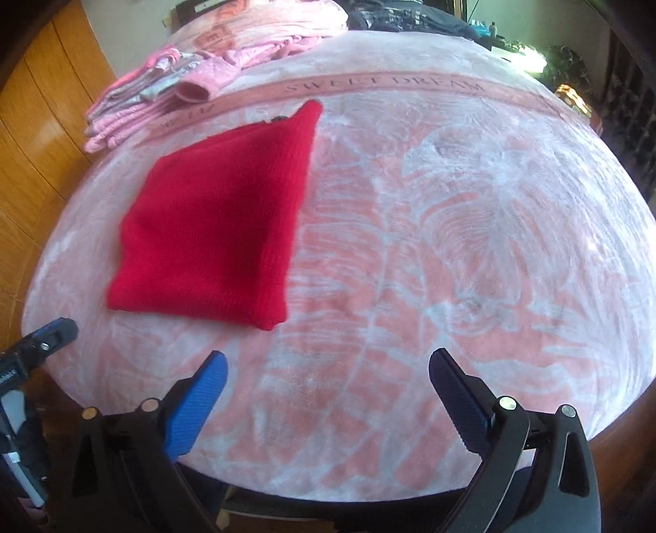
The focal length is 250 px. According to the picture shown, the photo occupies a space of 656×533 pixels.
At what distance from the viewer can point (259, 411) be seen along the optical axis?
152mm

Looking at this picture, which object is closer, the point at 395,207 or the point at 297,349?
the point at 297,349

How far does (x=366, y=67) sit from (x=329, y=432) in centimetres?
66.7

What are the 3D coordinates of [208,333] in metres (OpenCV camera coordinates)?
(-0.097, 0.044, 0.185)

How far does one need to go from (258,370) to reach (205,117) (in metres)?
0.51

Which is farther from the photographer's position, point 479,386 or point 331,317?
point 331,317

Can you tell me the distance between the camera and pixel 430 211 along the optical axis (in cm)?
21.8

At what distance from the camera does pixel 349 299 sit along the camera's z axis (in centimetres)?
18.9

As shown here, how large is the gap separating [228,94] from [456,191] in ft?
1.86

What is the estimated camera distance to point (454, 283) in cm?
18.1

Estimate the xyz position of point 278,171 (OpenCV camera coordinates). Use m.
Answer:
(-0.043, -0.092, 0.197)

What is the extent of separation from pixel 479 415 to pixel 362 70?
2.065ft

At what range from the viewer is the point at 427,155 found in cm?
25.5

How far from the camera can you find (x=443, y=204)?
0.22 meters

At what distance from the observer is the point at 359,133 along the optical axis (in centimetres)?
28.8

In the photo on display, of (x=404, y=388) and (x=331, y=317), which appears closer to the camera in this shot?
(x=404, y=388)

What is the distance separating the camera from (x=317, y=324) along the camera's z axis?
0.599 ft
